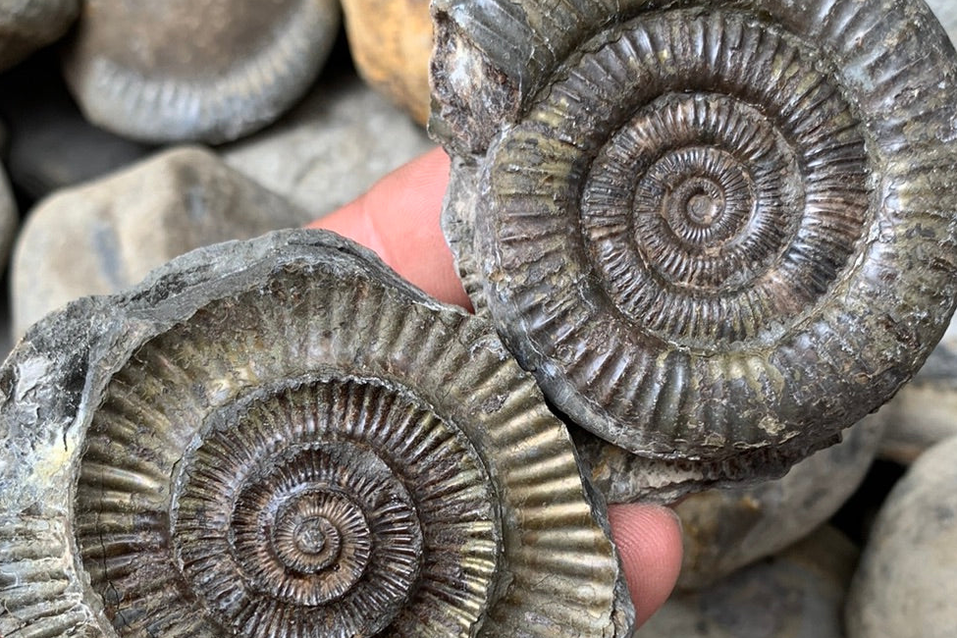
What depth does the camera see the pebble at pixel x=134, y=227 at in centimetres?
29.5 centimeters
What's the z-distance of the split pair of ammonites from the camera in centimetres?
21.6 centimeters
